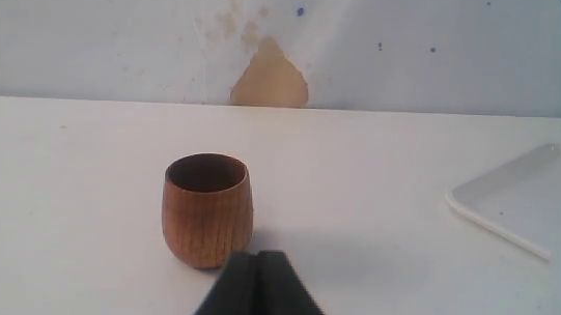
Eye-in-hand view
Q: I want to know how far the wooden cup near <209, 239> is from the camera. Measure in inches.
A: 15 in
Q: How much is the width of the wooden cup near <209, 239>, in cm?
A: 7 cm
